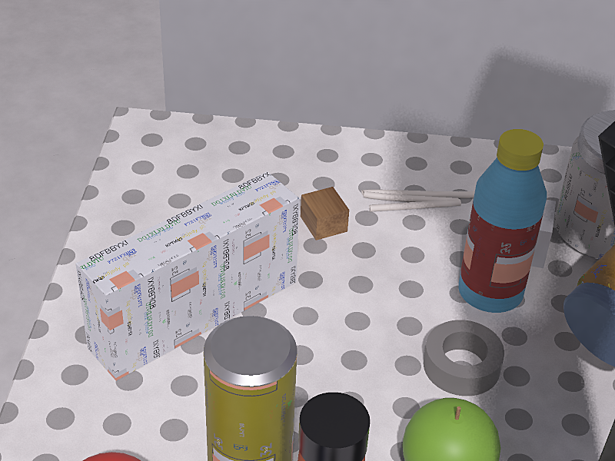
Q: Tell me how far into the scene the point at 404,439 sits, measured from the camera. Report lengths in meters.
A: 0.716 metres
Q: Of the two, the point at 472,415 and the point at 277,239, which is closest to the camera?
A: the point at 472,415
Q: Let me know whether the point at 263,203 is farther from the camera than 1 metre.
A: no
